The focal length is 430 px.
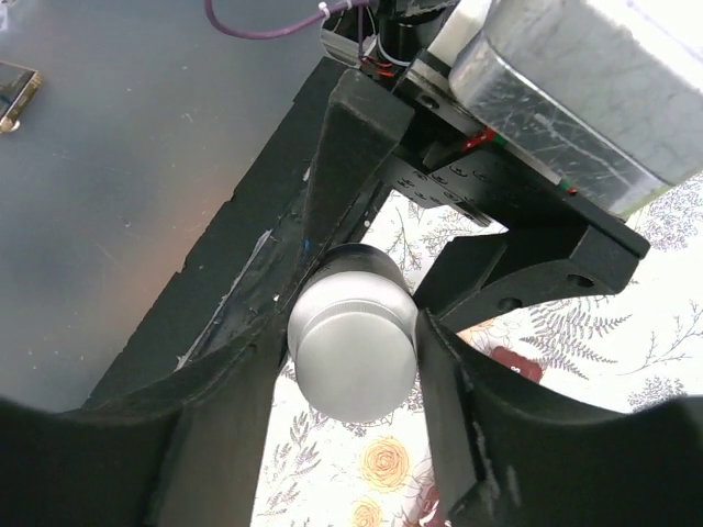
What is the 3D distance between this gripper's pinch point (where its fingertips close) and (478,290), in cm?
5.0

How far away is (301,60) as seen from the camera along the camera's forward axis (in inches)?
17.86

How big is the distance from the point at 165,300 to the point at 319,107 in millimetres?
238

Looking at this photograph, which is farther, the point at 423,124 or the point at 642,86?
the point at 423,124

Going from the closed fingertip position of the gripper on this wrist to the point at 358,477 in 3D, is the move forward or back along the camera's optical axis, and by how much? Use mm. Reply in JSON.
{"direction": "forward", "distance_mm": 183}

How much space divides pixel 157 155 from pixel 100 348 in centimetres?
19.4

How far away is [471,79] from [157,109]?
0.461 meters

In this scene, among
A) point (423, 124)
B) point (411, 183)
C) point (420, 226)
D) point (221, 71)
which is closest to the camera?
point (423, 124)

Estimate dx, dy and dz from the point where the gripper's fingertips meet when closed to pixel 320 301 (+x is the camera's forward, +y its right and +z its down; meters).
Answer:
(0.001, -0.010, -0.008)

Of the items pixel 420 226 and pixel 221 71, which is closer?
pixel 420 226

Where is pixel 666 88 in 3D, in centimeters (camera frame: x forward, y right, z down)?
(6.0, 4.4, -2.5)

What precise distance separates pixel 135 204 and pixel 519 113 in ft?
1.387

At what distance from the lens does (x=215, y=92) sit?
44.9 cm

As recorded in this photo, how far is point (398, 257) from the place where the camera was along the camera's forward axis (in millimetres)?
383

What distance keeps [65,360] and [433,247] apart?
33.9cm

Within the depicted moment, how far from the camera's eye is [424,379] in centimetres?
13.5

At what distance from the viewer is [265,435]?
13.5cm

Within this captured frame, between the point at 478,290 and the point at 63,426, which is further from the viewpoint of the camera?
the point at 478,290

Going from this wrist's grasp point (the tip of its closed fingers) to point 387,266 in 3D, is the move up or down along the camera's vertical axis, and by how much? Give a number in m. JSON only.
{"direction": "up", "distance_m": 0.020}

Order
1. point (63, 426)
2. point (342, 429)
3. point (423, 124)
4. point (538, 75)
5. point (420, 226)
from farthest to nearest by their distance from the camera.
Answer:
point (420, 226) → point (342, 429) → point (423, 124) → point (538, 75) → point (63, 426)

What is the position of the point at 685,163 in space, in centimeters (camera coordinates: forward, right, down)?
(6.5, 5.1, -1.6)

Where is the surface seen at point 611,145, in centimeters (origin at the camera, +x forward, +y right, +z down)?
(6.7, 4.1, -1.9)

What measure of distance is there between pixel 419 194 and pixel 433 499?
243 mm

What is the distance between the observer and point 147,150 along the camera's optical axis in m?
0.434

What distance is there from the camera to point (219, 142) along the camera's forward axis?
0.430 meters

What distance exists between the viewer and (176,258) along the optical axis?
0.396 m

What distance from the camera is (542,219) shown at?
0.457 ft
